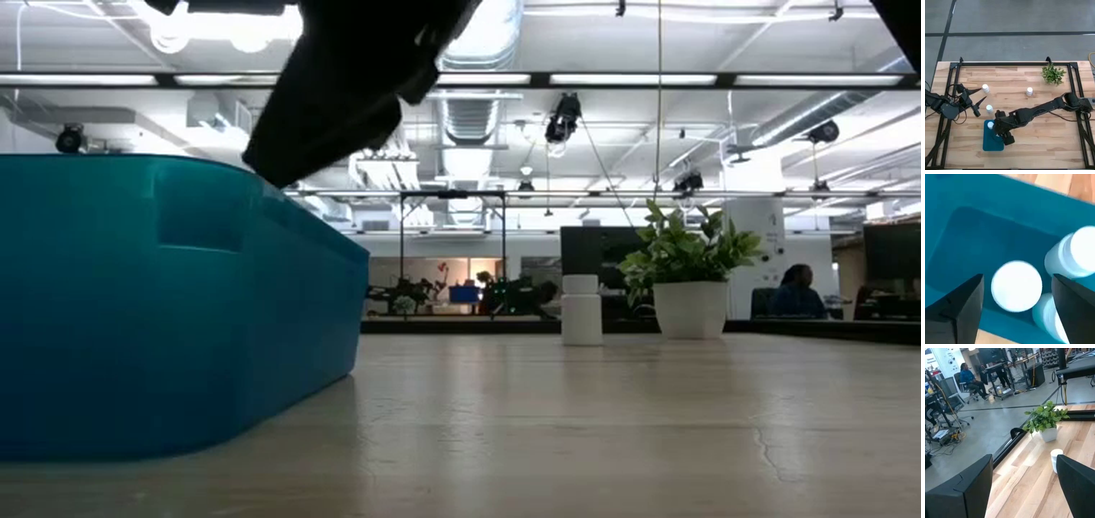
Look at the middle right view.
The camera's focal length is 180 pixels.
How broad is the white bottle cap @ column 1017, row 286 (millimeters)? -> 37mm.
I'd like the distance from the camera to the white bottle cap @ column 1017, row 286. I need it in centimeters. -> 12.7cm.
